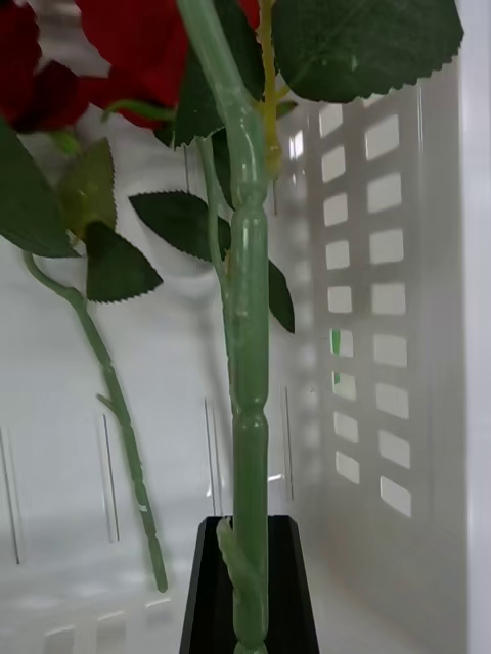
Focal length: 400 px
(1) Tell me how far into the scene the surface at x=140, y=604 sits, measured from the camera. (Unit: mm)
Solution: 220
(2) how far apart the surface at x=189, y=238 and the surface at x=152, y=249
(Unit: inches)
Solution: 0.8
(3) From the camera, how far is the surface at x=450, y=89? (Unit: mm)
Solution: 153
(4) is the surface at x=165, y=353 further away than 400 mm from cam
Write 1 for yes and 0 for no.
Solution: 0
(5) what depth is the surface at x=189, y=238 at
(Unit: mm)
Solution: 219
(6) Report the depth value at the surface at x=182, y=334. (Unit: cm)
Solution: 22.5
